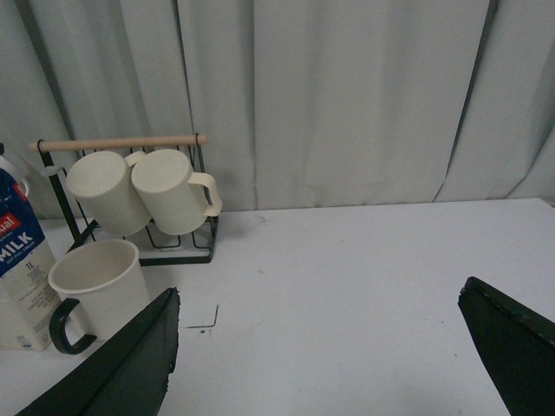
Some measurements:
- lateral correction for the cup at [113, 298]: left
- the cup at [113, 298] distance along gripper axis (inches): 8
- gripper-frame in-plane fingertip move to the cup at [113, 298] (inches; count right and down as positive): -7, 8
